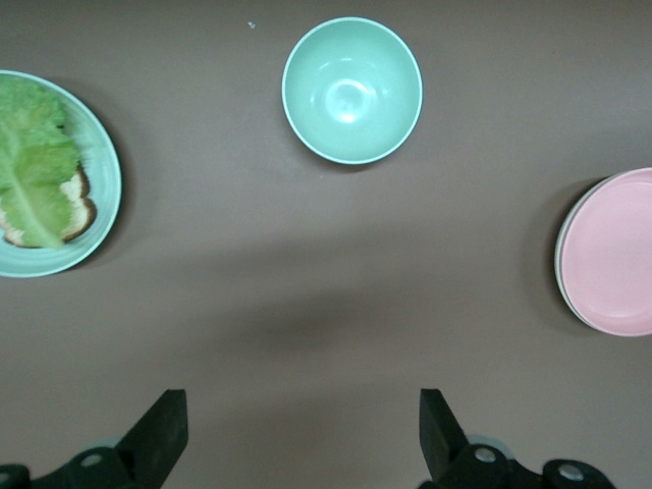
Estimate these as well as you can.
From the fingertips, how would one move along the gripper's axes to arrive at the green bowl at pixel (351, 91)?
Approximately 34 mm to the right, 204 mm up and 266 mm forward.
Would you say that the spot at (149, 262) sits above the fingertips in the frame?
Yes.
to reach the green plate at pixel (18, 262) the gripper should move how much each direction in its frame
To get to the green plate at pixel (18, 262): 313 mm to the left, 27 mm up and 245 mm forward.
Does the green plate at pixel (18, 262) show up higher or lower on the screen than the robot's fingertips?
The green plate at pixel (18, 262) is higher in the photo.
